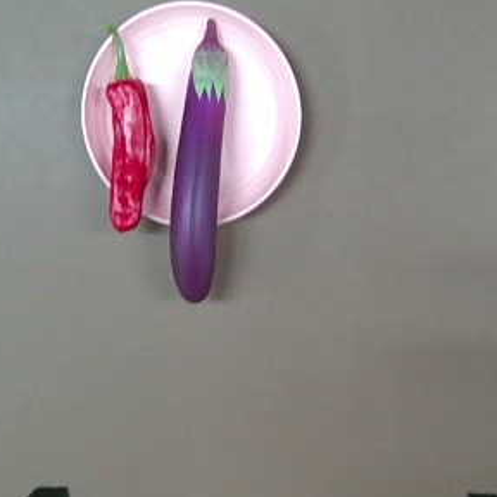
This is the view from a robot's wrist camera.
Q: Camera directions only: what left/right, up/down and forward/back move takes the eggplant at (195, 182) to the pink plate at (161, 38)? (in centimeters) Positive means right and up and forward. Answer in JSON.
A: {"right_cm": -3.7, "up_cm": 13.5, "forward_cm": 2.9}
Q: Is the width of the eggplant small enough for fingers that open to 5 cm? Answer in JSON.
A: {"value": true}
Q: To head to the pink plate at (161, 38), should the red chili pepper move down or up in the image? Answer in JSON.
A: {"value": "up"}
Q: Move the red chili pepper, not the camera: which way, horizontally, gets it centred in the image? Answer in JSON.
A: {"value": "right"}
